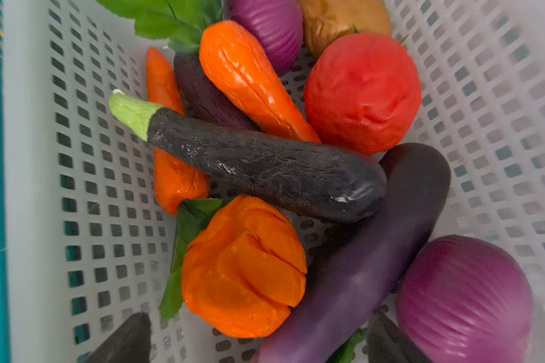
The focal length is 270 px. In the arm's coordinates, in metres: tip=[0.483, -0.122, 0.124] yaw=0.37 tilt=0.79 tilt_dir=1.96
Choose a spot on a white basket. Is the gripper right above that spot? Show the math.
White basket: pixel (537, 116)
Going straight down, the gripper lands at: (256, 314)
Offset right in the image ≈ 0.147 m
Offset up in the image ≈ 0.090 m
Image right, in the arm's axes = (cos(yaw), sin(yaw)) = (cos(0.37), sin(0.37)) = (0.932, 0.362)
Image up, in the arm's axes = (-sin(yaw), cos(yaw)) = (-0.362, 0.932)
Move = offset right × image right + offset up × image up = 0.147 × (0.932, 0.362) + 0.090 × (-0.362, 0.932) = (0.104, 0.137) m
New position = tip + move = (0.483, -0.122) + (0.104, 0.137) = (0.587, 0.015) m
Distance to move = √(0.104² + 0.137²) = 0.172 m
Lined up (within 0.02 m)? 0.172 ≥ 0.02, so no
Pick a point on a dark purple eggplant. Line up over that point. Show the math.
Dark purple eggplant: pixel (214, 109)
Going straight down, the gripper lands at: (256, 314)
Offset right in the image ≈ -0.030 m
Offset up in the image ≈ 0.119 m
Image right, in the arm's axes = (cos(yaw), sin(yaw)) = (cos(0.37), sin(0.37)) = (0.932, 0.362)
Image up, in the arm's axes = (-sin(yaw), cos(yaw)) = (-0.362, 0.932)
Move = offset right × image right + offset up × image up = -0.030 × (0.932, 0.362) + 0.119 × (-0.362, 0.932) = (-0.071, 0.100) m
New position = tip + move = (0.483, -0.122) + (-0.071, 0.100) = (0.412, -0.022) m
Distance to move = √((-0.071)² + 0.100²) = 0.123 m
Lined up to begin with (within 0.02 m)? 0.123 ≥ 0.02, so no
